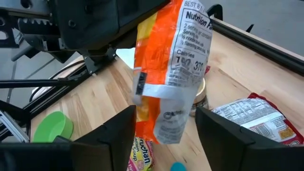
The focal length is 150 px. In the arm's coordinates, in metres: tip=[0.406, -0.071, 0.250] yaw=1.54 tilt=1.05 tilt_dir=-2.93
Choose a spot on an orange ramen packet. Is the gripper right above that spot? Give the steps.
Orange ramen packet: pixel (169, 71)
Spot straight below the gripper: (167, 112)
Gap right in the picture: about 0.011 m
Gap up in the picture: about 0.013 m
Picture right, in the arm's axes = (cos(yaw), sin(yaw)) = (cos(1.54), sin(1.54)) = (0.031, 1.000)
Picture up, in the arm's axes = (-sin(yaw), cos(yaw)) = (-1.000, 0.031)
Move = gap right * picture right + gap up * picture up = 0.011 * (0.031, 1.000) + 0.013 * (-1.000, 0.031) = (-0.013, 0.011) m
New position = tip + move = (0.406, -0.071) + (-0.013, 0.011) = (0.393, -0.060) m
Distance to move = sqrt((-0.013)^2 + 0.011^2) = 0.017 m
Lined up (within 0.02 m)? 0.017 < 0.02, so yes
